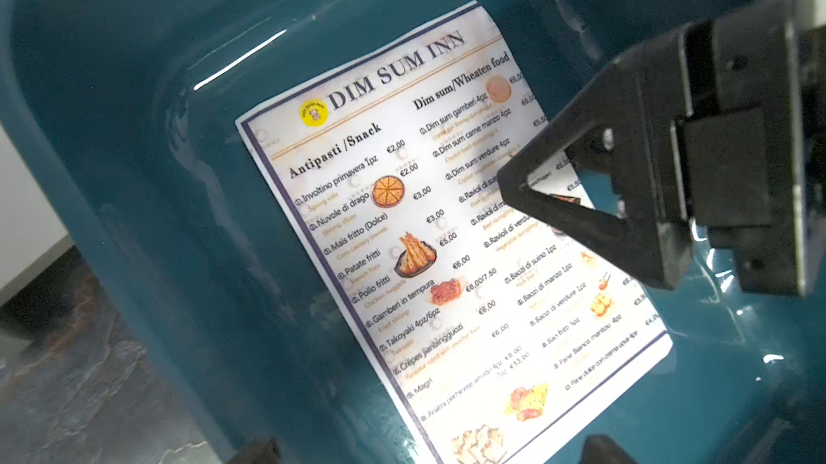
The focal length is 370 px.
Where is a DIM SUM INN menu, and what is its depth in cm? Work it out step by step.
Pixel: (509, 333)
Opposite edges: (357, 60), (570, 438)
Apparent size = √((570 − 357)² + (438 − 60)²) = 434 px
Physical size ≈ 20.5 cm
Distance from the camera = focal length × physical size / apparent size = 370 × 20.5 / 434 = 17.5 cm
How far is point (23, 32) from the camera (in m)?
0.089
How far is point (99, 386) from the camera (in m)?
0.156
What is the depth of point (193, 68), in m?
0.155
